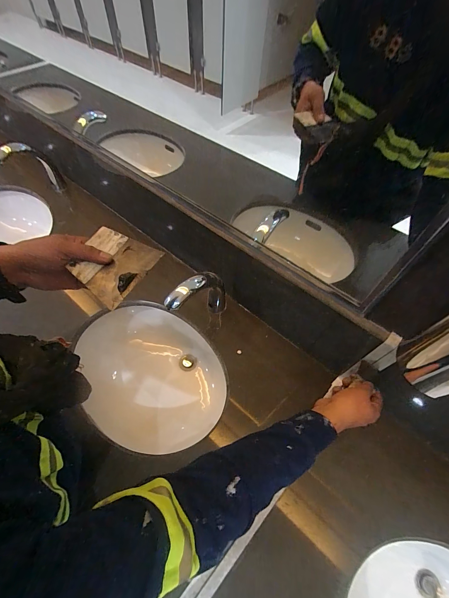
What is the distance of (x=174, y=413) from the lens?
0.697 meters

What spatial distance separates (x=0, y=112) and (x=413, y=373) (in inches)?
72.97

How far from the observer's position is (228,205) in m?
1.197

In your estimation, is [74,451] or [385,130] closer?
[74,451]

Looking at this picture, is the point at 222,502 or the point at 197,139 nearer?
the point at 222,502

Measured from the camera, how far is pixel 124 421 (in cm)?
64.4

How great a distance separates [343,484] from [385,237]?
2.877ft

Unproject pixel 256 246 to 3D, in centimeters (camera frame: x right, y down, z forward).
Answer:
(6.5, -10.2, 56.4)

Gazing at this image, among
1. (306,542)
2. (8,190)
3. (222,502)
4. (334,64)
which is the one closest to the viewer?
(222,502)

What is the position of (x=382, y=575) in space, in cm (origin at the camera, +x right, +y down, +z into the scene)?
(35.4, 62.4, 50.2)

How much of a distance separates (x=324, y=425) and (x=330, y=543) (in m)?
0.273

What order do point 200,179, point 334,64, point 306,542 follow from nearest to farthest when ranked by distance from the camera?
point 306,542 < point 334,64 < point 200,179

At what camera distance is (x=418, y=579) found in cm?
51.7

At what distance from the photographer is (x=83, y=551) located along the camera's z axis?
0.647 ft

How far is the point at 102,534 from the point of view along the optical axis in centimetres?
21.4

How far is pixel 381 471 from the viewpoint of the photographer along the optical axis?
49.9 centimetres

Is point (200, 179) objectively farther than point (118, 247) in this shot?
Yes

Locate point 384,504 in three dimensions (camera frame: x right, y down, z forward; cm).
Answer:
(31.5, 41.1, 46.3)

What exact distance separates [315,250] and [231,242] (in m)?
0.493

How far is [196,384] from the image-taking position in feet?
2.552

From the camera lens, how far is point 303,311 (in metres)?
0.649

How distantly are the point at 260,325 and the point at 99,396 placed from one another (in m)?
0.492

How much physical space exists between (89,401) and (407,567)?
873 millimetres
